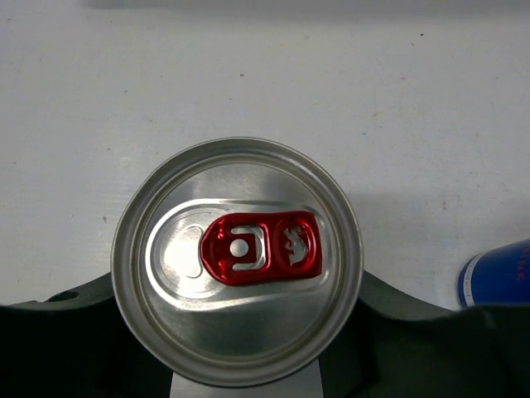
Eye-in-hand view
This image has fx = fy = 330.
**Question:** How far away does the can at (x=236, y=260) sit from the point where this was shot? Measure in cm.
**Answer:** 7.8 cm.

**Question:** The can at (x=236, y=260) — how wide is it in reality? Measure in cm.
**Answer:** 6.0 cm.

